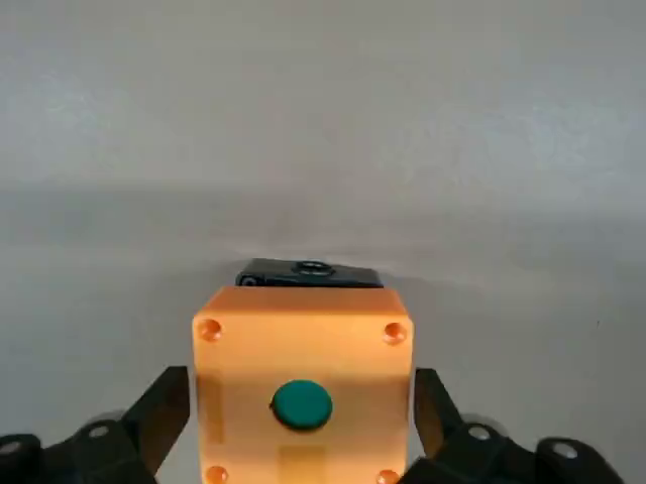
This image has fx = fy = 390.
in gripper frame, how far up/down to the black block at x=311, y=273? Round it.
Up 0.03 m
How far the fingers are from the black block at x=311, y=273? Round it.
0.05 m
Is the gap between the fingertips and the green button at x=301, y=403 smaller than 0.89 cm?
Nope
